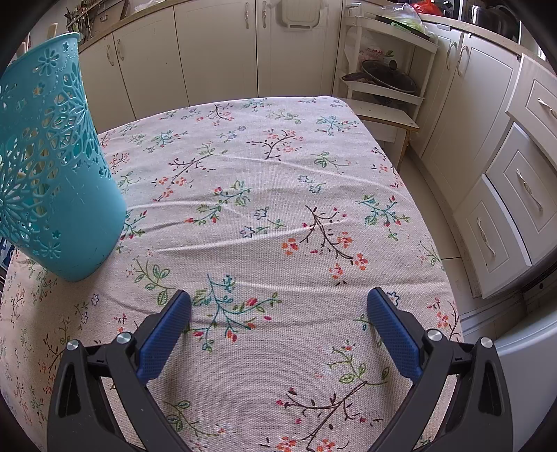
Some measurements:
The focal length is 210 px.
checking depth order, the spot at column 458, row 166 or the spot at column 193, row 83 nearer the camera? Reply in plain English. In the comparison between the spot at column 458, row 166 and the spot at column 193, row 83, the closer to the camera is the spot at column 458, row 166.
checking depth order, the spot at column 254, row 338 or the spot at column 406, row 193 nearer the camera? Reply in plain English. In the comparison between the spot at column 254, row 338 and the spot at column 406, row 193, the closer to the camera is the spot at column 254, row 338.
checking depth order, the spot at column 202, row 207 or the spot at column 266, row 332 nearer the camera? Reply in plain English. In the comparison between the spot at column 202, row 207 and the spot at column 266, row 332, the closer to the camera is the spot at column 266, row 332.
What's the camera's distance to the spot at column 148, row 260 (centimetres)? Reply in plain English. The spot at column 148, row 260 lies at roughly 12.7 centimetres from the camera.
